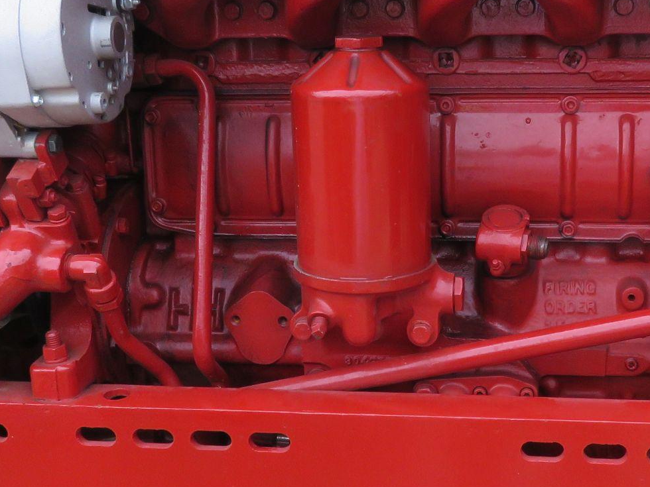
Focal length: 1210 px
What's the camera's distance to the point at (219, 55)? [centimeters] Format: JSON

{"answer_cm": 117.1}

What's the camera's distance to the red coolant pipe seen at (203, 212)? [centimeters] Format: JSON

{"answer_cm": 109.6}

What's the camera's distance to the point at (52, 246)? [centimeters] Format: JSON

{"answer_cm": 104.9}

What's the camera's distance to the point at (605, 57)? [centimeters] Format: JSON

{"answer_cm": 113.6}

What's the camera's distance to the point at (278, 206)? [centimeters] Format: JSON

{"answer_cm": 118.1}

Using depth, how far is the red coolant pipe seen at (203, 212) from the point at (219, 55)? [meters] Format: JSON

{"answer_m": 0.171}

